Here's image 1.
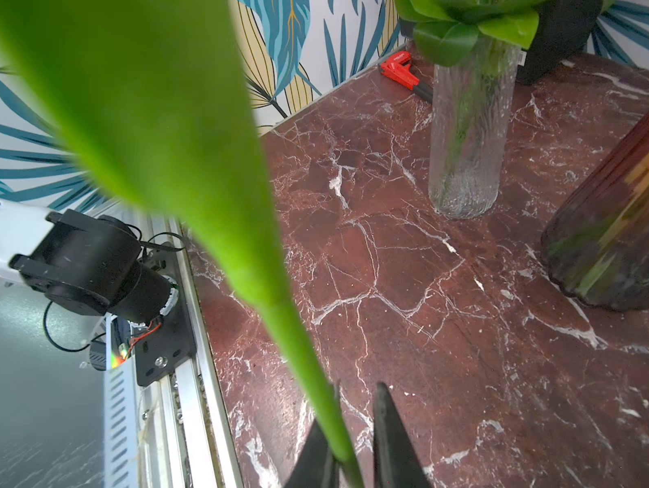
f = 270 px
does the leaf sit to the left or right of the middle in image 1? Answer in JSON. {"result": "right"}
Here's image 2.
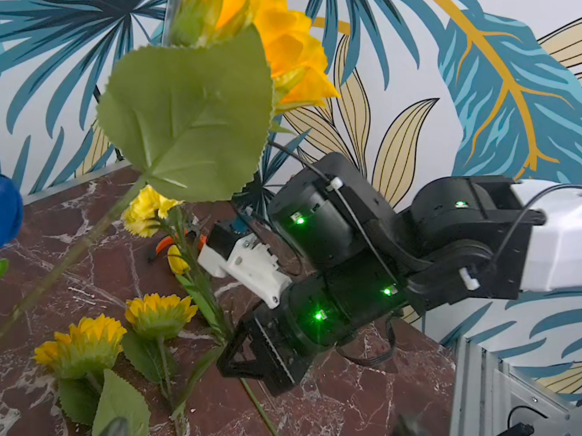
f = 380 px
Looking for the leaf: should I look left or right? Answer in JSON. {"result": "left"}
